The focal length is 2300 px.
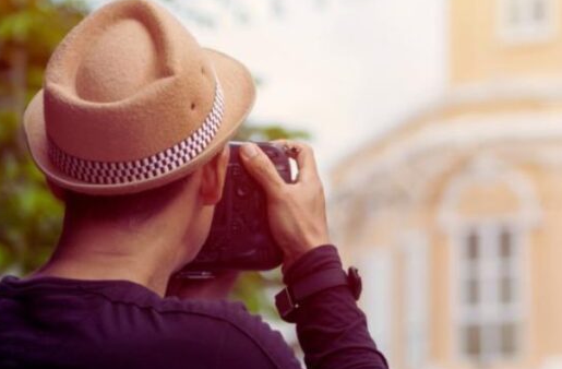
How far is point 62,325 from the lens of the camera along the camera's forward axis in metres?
2.79

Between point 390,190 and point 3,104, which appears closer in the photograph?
point 3,104

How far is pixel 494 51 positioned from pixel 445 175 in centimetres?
316

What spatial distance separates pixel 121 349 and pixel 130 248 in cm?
18

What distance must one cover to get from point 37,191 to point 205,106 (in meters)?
8.81

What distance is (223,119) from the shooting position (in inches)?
115

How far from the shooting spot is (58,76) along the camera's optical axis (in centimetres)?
293

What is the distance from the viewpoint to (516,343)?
42.6 m

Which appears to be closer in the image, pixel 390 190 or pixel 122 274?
pixel 122 274

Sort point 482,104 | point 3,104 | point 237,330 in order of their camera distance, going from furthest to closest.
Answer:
point 482,104, point 3,104, point 237,330

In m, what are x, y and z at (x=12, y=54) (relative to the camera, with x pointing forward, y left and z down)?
(11.97, 1.39, -0.68)

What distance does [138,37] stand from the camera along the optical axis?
2914 millimetres

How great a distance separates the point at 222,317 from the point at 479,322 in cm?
4060

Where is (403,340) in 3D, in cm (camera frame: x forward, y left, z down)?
(4480, -238, 303)

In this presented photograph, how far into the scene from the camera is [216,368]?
272cm

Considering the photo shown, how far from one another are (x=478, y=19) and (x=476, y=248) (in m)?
4.84

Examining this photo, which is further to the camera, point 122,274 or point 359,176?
point 359,176

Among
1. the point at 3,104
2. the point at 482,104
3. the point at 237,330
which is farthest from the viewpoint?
the point at 482,104

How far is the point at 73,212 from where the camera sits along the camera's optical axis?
2903 mm

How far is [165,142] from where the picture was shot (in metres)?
2.83

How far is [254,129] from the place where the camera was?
11367mm

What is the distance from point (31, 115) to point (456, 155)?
39.8 m

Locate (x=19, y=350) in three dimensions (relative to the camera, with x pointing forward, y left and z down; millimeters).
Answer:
(2809, 320, 203)
